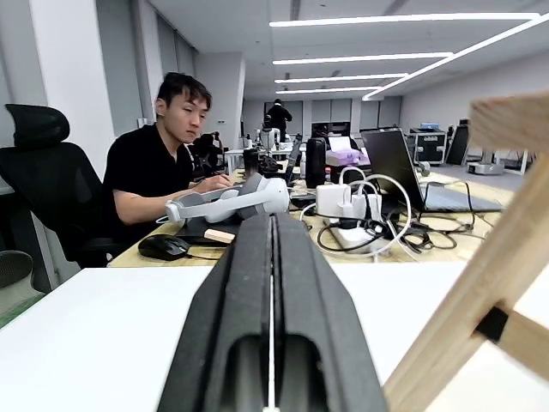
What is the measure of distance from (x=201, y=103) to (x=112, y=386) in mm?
871

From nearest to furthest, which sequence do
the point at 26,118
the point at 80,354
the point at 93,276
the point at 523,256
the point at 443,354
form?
the point at 523,256 < the point at 443,354 < the point at 80,354 < the point at 93,276 < the point at 26,118

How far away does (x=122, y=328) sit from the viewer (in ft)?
1.091

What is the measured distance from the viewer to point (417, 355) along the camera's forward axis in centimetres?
14.5

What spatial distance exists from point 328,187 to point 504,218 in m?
0.524

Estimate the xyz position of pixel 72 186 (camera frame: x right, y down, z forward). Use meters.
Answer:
(-0.782, -0.101, 1.017)

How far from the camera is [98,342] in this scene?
0.308m

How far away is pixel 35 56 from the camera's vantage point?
1125 mm

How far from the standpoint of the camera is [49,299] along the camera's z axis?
40.2 cm

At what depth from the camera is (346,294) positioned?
62 millimetres

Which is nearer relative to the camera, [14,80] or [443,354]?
[443,354]

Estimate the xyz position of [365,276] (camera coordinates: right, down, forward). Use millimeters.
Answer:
(156, 107, 433)

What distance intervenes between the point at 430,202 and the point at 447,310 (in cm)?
80.6

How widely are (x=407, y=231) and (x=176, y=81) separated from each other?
84.6 centimetres

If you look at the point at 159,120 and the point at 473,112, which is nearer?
the point at 473,112

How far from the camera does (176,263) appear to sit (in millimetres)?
512

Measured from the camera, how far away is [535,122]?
0.309ft

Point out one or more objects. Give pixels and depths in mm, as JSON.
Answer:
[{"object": "crossbar", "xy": [480, 299], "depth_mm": 119}]
